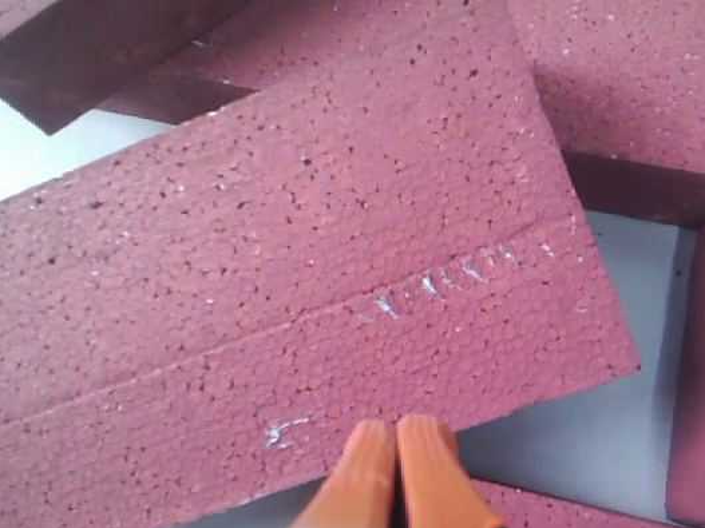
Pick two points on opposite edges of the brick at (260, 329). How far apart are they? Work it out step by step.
True size ≈ 11.6 cm
Opposite edges: (191, 122), (310, 477)
Apparent size = sqrt((310 - 191)^2 + (477 - 122)^2) = 374 px
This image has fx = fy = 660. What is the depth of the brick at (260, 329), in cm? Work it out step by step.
Depth = focal length * true size / apparent size = 660 * 11.6 / 374 = 20.5 cm
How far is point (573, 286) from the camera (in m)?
0.189
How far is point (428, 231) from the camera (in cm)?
19.5
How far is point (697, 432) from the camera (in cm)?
22.5
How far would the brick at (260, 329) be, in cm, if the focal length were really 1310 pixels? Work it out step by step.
Depth = focal length * true size / apparent size = 1310 * 11.6 / 374 = 40.6 cm
